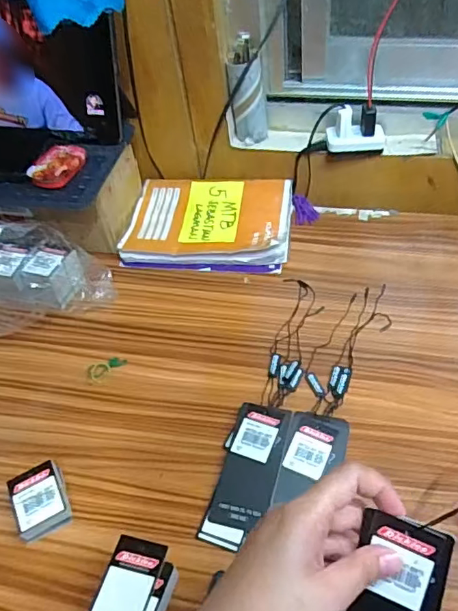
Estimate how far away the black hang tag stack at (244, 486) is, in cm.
44.7
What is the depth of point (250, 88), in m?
0.622
